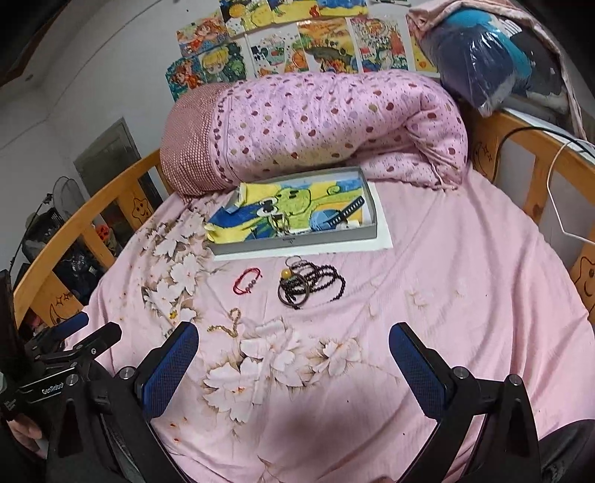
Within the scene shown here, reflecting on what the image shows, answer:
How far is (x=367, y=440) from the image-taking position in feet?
0.585

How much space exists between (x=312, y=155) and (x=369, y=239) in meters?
0.268

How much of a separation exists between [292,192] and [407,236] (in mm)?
325

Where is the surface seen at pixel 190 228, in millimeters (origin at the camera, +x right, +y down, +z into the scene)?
(-293, -86, 598)

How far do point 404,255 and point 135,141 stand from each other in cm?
177.1

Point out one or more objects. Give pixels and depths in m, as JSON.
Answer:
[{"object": "cartoon-print cloth", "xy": [297, 208], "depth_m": 0.532}, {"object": "blue watch", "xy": [334, 217], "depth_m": 0.390}]

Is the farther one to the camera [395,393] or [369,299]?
[369,299]

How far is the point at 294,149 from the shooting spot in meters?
0.518

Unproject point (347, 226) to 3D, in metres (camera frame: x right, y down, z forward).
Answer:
(0.095, -0.056, 0.395)

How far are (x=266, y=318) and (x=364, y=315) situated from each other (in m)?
0.145

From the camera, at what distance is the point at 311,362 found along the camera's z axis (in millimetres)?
267

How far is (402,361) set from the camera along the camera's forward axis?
92mm

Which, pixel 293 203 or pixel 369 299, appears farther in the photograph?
pixel 293 203

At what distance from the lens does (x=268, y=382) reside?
25.7 centimetres

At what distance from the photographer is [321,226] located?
0.406 metres

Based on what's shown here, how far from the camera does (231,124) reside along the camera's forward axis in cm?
56.0

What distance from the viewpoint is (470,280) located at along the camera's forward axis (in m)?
0.266

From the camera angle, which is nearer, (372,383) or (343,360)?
(372,383)
